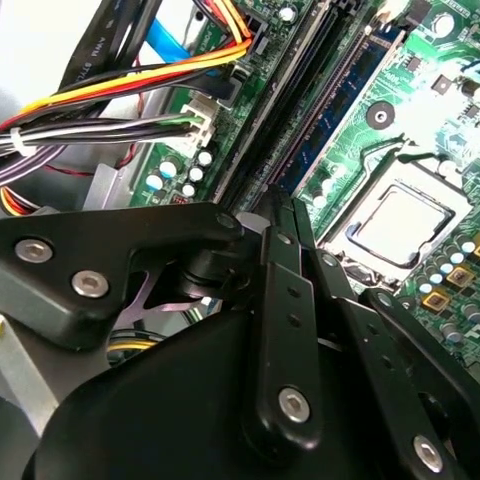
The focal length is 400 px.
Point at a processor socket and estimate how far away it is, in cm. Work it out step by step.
Pixel: (406, 209)
Edge pixels: (358, 261), (436, 174)
Size in the image = √((436 - 358)² + (261 - 174)²) = 117 px
True size ≈ 5.5 cm
Distance = focal length × true size / size in the image = 400 × 5.5 / 117 = 18.8 cm
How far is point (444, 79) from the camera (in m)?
0.16
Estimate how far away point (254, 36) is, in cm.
13.4
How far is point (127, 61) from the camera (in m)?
0.12
